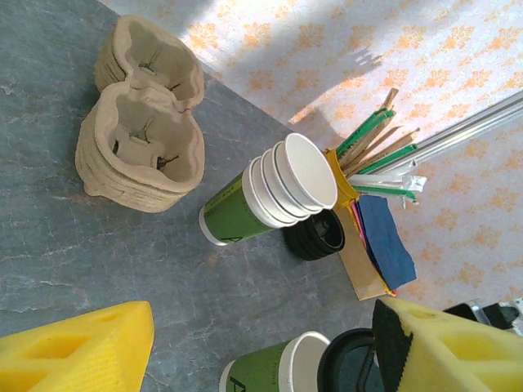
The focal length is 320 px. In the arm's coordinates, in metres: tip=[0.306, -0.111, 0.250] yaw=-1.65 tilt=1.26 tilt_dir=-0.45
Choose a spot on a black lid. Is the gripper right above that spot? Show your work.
Black lid: pixel (347, 369)
Where the gripper would land: (15, 386)
Offset right in the picture ≈ 0.200 m
Offset up in the picture ≈ 0.016 m
Picture right, in the arm's axes = (cos(yaw), sin(yaw)) = (cos(-1.65), sin(-1.65)) = (-0.079, -0.997)
Picture up, in the arm's axes = (-sin(yaw), cos(yaw)) = (0.997, -0.079)
Move = offset right × picture right + offset up × picture up = 0.200 × (-0.079, -0.997) + 0.016 × (0.997, -0.079) = (0.000, -0.201) m
Target = tip + move = (0.306, -0.111) + (0.000, -0.201) = (0.306, -0.312) m
Distance to move = √(0.000² + (-0.201)²) = 0.201 m
Lined up (within 0.02 m)? 0.201 ≥ 0.02, so no
